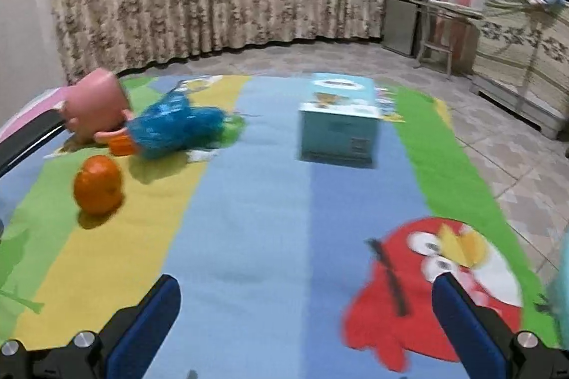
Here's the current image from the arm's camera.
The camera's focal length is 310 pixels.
Real size question: the light blue box at (x=341, y=115) or the orange ball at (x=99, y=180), which is bigger?
[A] the light blue box
[B] the orange ball
A
The orange ball is the target. Which way does the light blue box at (x=341, y=115) have to move in the image to reach it, right or left?
[A] left
[B] right
A
In this photo, would you say the orange ball is down or up from the light blue box at (x=341, y=115)?
[A] up
[B] down
B
